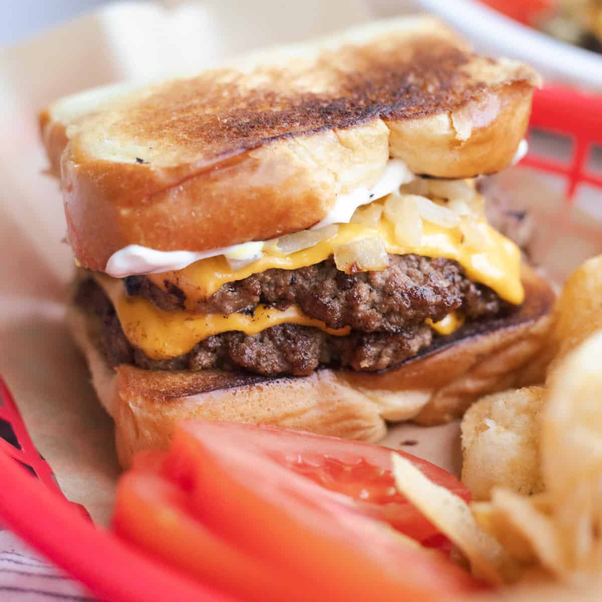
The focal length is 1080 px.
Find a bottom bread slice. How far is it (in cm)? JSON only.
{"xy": [328, 387], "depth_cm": 26.0}
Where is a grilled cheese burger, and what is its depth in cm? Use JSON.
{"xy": [301, 238], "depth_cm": 24.7}
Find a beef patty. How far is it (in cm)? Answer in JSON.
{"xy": [328, 303], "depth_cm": 24.9}
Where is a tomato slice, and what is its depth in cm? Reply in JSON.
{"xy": [346, 470], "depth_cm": 22.9}
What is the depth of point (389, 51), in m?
0.31
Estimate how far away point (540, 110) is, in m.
0.35
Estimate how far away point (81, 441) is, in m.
0.27
